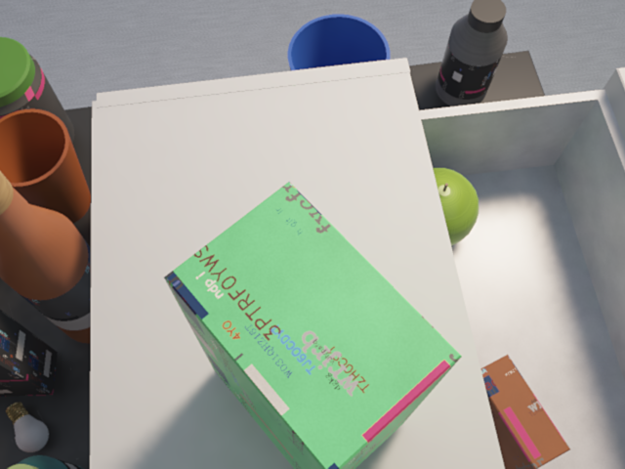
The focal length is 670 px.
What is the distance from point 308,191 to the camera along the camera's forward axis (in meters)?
0.45

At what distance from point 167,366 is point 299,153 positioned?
0.17m

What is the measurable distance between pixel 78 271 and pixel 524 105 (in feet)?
1.18

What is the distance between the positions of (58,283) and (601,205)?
1.380 feet

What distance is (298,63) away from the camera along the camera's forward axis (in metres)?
0.60

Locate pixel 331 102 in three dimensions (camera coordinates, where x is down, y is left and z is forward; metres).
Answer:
(-0.096, -0.014, 0.482)

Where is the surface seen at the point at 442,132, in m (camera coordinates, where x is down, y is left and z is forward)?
(-0.083, -0.105, 0.545)

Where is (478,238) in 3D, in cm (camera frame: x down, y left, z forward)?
(0.4, -14.5, 59.2)

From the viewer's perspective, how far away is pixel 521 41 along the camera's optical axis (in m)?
1.80

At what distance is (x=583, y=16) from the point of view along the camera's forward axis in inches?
72.19

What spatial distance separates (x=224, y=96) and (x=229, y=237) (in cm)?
24.6

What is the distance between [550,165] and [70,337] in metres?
0.46

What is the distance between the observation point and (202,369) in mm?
400

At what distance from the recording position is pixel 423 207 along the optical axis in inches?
17.61

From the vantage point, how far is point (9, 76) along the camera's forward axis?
537mm

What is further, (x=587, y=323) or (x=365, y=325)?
(x=587, y=323)

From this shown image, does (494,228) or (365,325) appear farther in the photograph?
(494,228)

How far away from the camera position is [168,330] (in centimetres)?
41.0

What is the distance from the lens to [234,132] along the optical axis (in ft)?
1.54

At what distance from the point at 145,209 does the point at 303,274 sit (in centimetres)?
22.0
